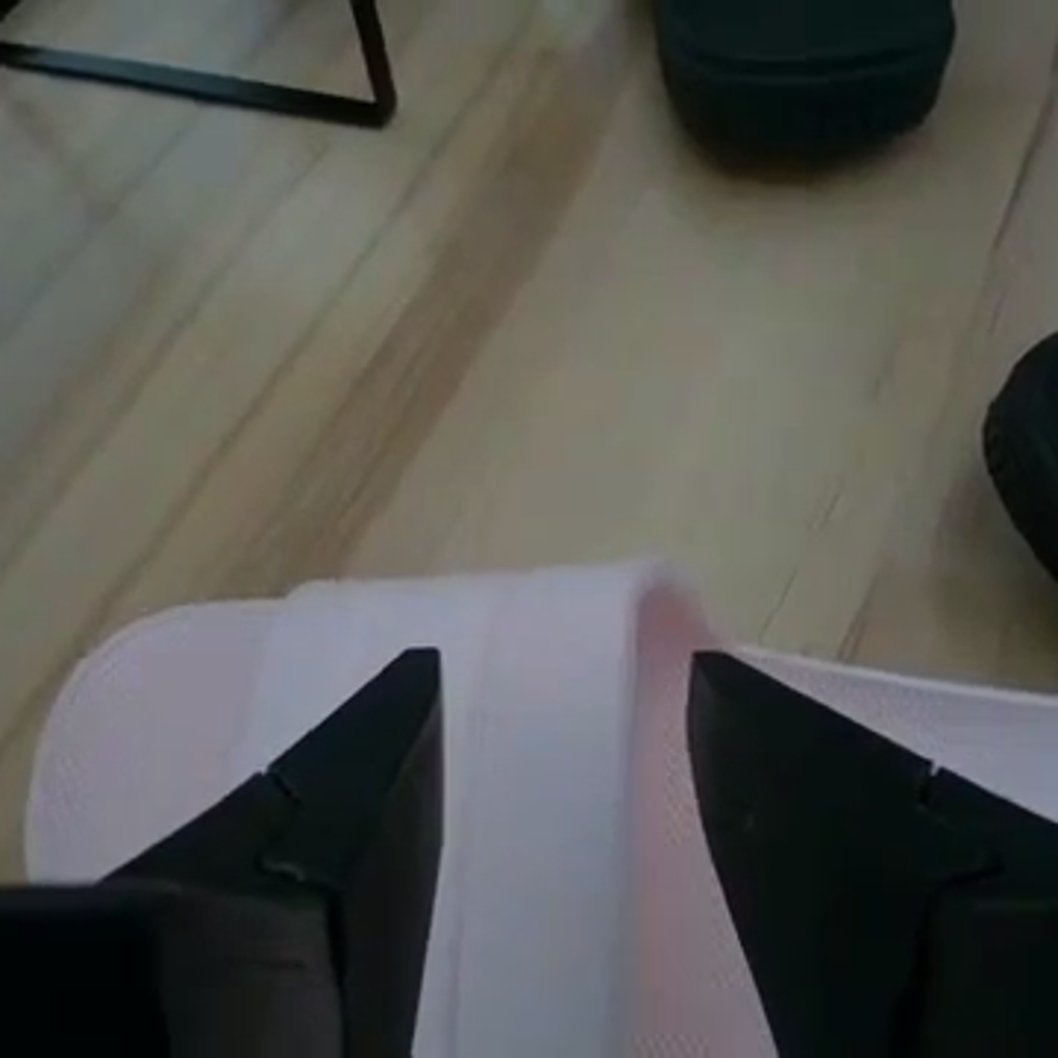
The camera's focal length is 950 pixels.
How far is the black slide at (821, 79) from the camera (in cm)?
25.5
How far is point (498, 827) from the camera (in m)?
0.13
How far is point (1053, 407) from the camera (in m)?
0.18
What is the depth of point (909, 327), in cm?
23.7
